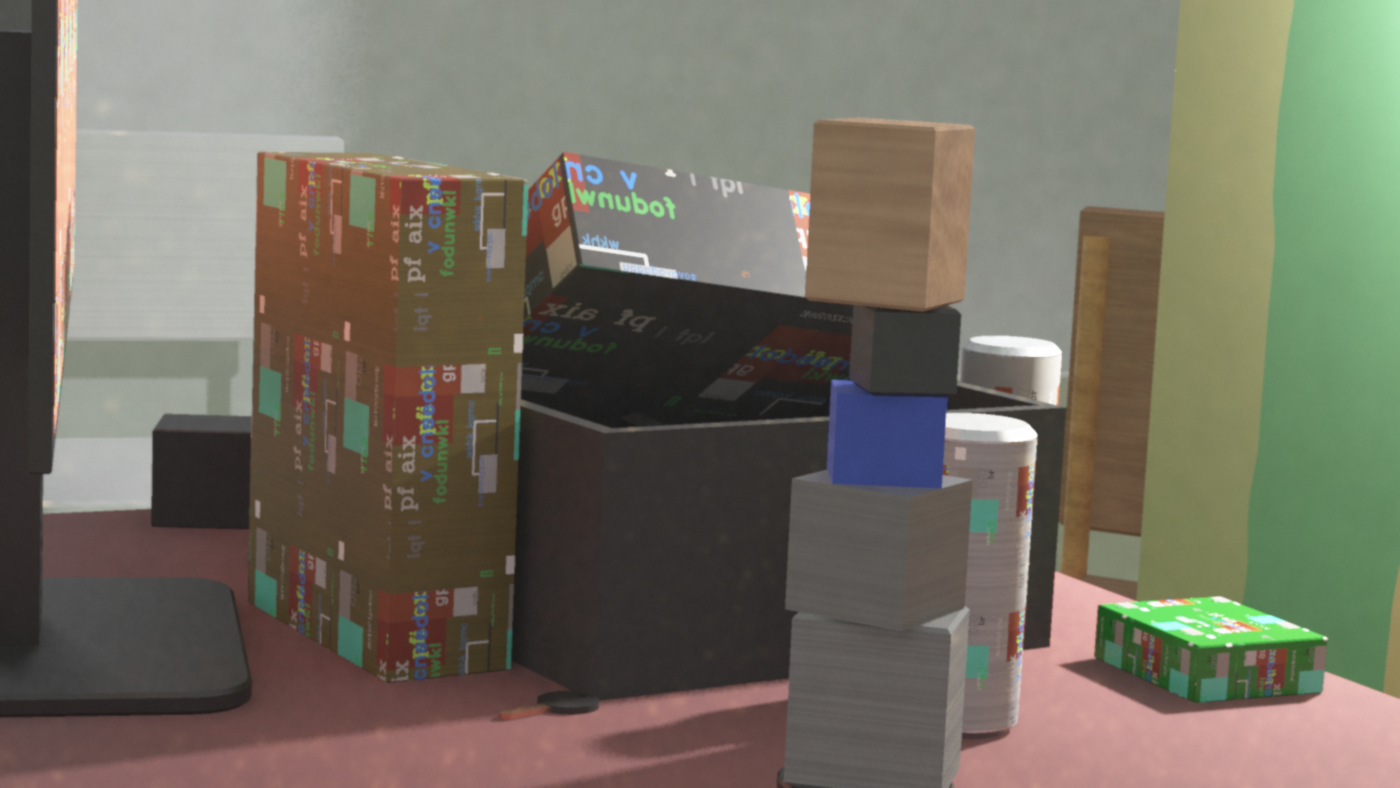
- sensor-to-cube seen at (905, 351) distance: 77.8 cm.
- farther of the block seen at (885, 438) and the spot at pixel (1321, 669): The spot at pixel (1321, 669).
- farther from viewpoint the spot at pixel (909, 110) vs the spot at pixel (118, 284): The spot at pixel (909, 110).
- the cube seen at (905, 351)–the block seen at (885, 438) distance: 2.8 cm.
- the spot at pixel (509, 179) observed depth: 114.6 cm.
